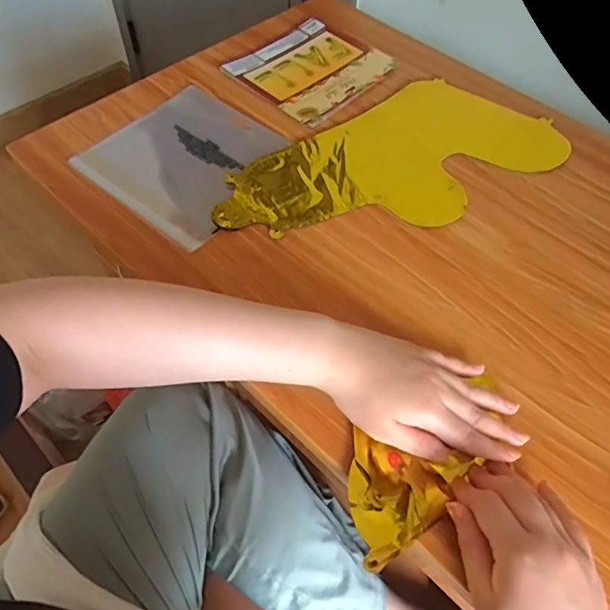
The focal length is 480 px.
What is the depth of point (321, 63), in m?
0.652
